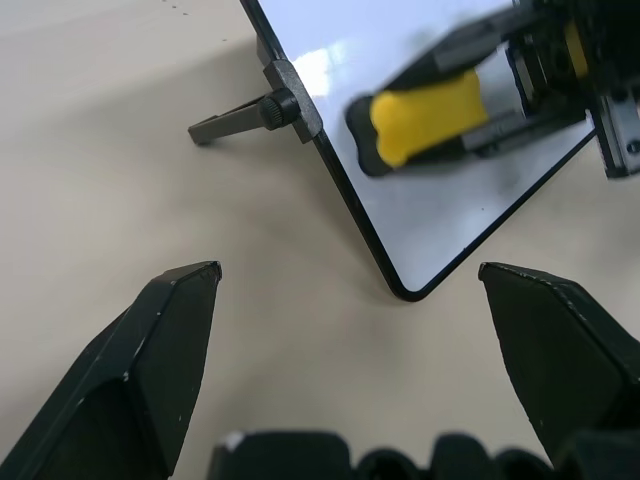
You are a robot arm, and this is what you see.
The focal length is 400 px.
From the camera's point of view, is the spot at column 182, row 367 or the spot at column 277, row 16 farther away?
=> The spot at column 277, row 16 lies farther out.
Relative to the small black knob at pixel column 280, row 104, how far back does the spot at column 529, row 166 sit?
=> It's 2.9 inches farther away.
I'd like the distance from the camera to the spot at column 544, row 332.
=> The camera is 3.0 inches from the spot at column 544, row 332.
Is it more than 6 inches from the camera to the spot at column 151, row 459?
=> No.
